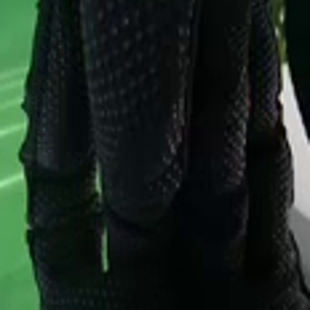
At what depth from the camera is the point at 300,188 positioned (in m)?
3.124

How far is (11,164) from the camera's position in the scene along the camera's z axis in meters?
1.228

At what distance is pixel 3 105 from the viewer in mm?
1171

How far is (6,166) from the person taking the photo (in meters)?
1.223

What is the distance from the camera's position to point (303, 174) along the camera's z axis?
309.5 centimetres
